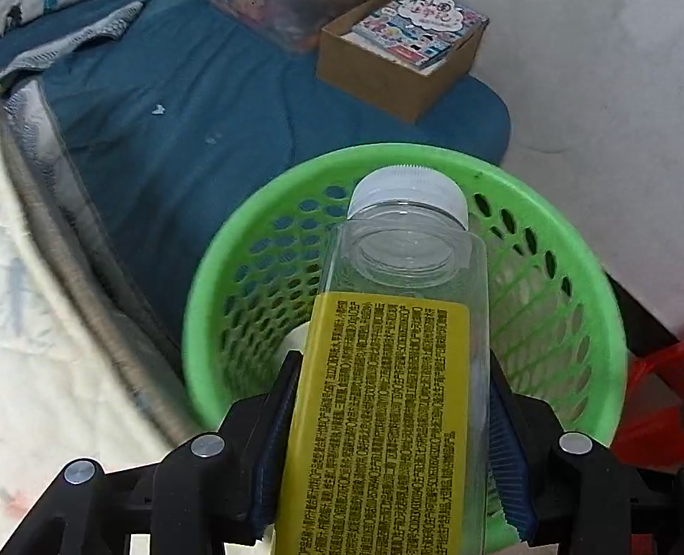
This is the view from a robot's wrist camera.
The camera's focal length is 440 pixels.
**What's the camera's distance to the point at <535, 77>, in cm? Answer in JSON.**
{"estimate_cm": 71.6}

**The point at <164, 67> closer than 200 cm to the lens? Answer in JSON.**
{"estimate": true}

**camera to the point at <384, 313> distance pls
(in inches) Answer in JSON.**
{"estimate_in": 3.9}

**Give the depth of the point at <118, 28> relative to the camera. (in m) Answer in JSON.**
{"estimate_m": 0.785}

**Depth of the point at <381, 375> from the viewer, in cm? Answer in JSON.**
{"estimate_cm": 9.1}

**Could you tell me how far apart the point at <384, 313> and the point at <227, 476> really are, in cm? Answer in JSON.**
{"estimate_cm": 4.9}

